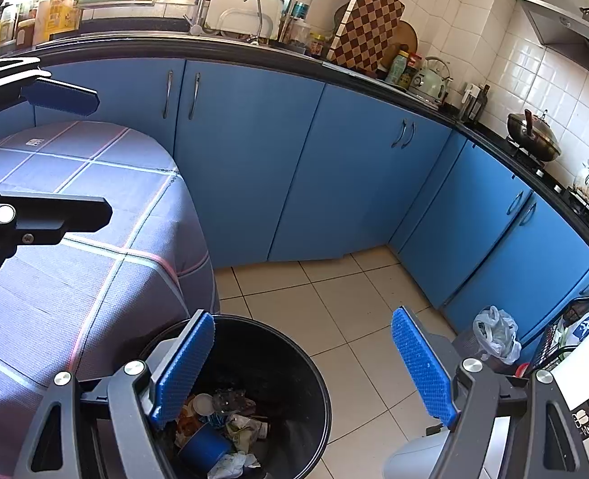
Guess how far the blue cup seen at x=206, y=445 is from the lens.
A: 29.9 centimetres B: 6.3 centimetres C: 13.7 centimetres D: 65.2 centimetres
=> A: 29.9 centimetres
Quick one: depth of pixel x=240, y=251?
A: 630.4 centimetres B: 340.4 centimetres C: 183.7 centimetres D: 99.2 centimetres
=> D: 99.2 centimetres
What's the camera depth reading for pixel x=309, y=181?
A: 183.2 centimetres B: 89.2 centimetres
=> B: 89.2 centimetres
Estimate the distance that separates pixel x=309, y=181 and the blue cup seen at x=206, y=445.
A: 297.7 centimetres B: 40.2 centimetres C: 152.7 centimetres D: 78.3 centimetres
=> D: 78.3 centimetres
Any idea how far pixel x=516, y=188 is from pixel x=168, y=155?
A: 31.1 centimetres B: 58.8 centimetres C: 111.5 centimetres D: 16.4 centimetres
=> C: 111.5 centimetres
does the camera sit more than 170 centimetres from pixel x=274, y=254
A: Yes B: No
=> B: No
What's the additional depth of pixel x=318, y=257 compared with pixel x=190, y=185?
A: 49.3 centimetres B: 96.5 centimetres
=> A: 49.3 centimetres
